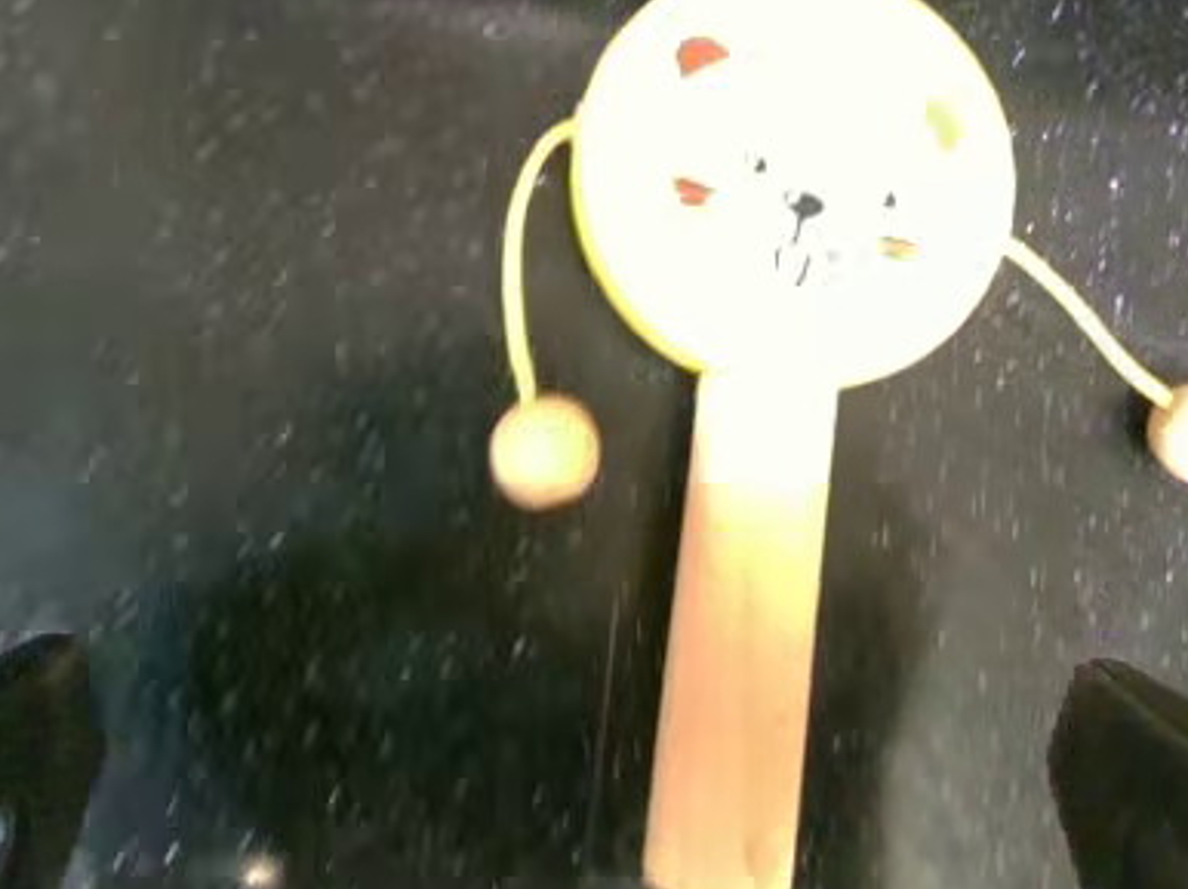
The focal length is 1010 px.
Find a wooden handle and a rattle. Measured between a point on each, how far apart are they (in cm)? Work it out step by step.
Wooden handle: at (761, 438), depth ≈ 10.9 cm
Rattle: at (777, 50), depth ≈ 11.1 cm
Gap across the image ≈ 4.3 cm
Depth gap = 11.1 - 10.9 = 0.2 cm
Distance = √(gap across the image² + depth gap²) = √(4.3² + 0.2²) = 4.3 cm
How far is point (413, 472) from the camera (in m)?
0.12
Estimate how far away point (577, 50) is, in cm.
12.2
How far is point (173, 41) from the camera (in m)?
0.12
